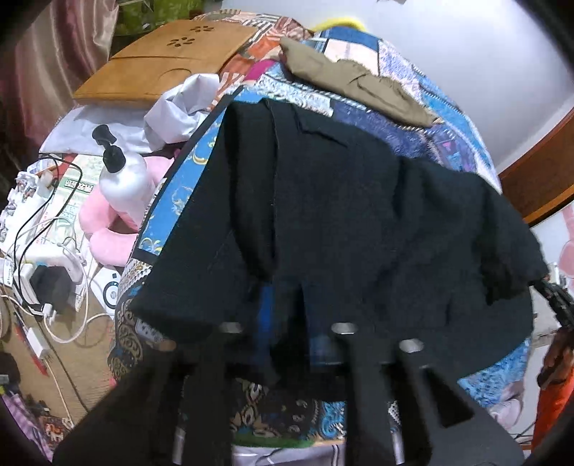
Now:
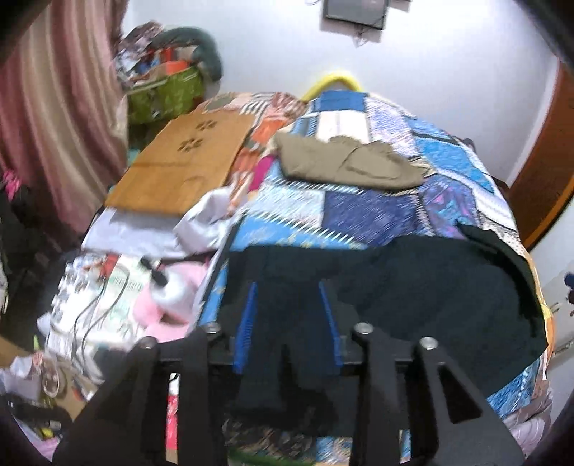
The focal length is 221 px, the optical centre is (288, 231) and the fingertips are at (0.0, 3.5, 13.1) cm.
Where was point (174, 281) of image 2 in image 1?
[131, 167]
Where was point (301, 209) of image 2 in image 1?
[307, 101]
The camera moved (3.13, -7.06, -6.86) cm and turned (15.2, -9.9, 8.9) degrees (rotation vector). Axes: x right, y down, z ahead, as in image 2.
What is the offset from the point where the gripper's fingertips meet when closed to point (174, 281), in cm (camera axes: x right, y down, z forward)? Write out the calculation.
Same point in image 1: (131, 167)
Lens distortion: too large to triangulate
Estimated depth ≈ 31.2 cm
Right of the camera ≈ -18.2 cm
Down from the camera ≈ 8.1 cm
From the fingertips = (right, down, depth) − fingertips = (-18.2, 8.1, 31.2) − (0.0, 3.5, 13.1) = (-18.2, 4.6, 18.1) cm
Would the fingertips close on that exact spot? no
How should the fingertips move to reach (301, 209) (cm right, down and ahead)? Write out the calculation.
Same point in image 1: (307, 101)
Lens distortion: too large to triangulate
Estimated depth ≈ 35.2 cm
Right of the camera = (x − centre x) × depth / focal length = (301 − 288) × 35.2 / 221 = 2.1 cm
Down from the camera = (y − centre y) × depth / focal length = (209 − 231) × 35.2 / 221 = -3.5 cm
From the fingertips = (right, down, depth) − fingertips = (2.1, -3.5, 35.2) − (0.0, 3.5, 13.1) = (2.1, -7.0, 22.1) cm
Would the fingertips close on that exact spot? no
